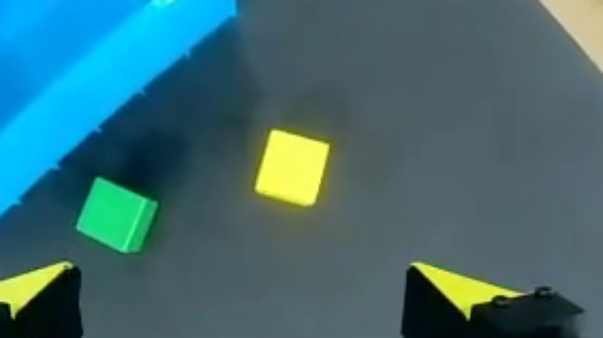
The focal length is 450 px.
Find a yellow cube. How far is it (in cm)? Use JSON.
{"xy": [294, 159], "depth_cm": 21.6}
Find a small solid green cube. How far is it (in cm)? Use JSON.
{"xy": [118, 214], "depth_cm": 21.5}
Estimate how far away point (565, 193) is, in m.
0.23
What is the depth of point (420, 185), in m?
0.24
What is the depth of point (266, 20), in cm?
26.6
